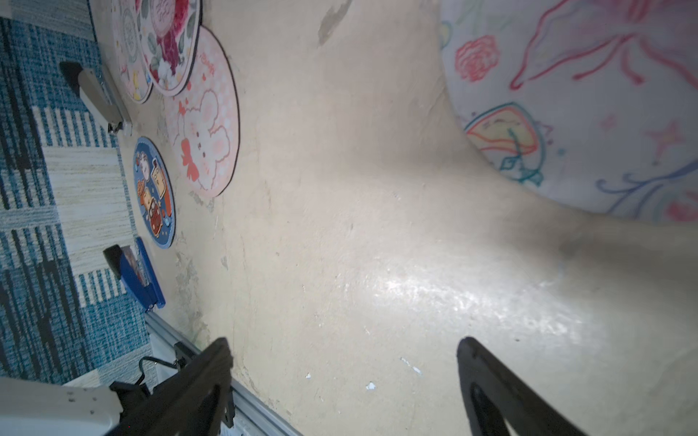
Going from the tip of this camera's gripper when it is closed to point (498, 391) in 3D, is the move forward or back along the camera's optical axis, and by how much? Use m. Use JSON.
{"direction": "back", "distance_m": 0.023}

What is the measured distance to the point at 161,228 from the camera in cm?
43.9

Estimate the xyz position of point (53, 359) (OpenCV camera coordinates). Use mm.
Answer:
(-619, 285, 520)

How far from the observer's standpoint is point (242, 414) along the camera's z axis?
37.4 cm

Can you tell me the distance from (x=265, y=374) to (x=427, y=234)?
279 mm

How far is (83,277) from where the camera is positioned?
548 mm

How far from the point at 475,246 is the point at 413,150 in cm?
6.4

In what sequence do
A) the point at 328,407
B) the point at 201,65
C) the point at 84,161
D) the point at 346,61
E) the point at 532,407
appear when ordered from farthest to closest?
1. the point at 84,161
2. the point at 201,65
3. the point at 328,407
4. the point at 346,61
5. the point at 532,407

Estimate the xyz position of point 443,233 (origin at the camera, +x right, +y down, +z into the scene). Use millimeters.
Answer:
(61, 10, 149)

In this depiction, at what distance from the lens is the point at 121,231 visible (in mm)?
595

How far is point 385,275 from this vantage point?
7.07 inches

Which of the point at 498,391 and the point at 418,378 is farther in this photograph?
the point at 418,378

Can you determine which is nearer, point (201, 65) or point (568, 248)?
point (568, 248)

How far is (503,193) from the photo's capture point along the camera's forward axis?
0.420 feet

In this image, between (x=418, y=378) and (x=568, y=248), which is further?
(x=418, y=378)

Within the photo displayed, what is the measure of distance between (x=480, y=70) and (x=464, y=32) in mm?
21

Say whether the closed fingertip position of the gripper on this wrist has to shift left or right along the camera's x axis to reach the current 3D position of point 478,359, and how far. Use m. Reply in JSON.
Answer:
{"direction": "right", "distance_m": 0.045}

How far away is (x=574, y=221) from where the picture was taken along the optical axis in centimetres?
11.4

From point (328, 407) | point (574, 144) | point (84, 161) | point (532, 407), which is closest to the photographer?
point (532, 407)

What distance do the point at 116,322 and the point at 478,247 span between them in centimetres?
81.4

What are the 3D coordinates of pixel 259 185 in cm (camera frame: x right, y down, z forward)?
(-8.7, -2.9, 25.1)

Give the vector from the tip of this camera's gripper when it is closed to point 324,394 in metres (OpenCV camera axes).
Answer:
(-0.020, 0.115, 0.150)

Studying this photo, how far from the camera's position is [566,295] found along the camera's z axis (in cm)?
12.0

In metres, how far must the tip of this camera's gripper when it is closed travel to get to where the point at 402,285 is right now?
0.087

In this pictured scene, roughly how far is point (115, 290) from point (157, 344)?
160mm

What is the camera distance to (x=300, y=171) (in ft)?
0.698

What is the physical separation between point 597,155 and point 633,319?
69 mm
